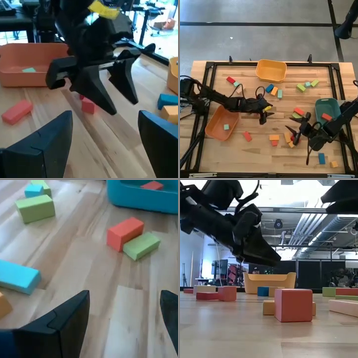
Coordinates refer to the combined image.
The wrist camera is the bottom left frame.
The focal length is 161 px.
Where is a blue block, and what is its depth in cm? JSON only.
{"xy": [11, 275], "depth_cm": 19.4}
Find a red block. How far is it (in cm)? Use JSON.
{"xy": [125, 232], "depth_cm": 24.9}
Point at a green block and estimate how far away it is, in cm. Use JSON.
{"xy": [141, 246], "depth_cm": 25.3}
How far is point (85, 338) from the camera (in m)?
0.170
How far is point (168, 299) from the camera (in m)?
0.094
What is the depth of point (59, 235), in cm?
27.4
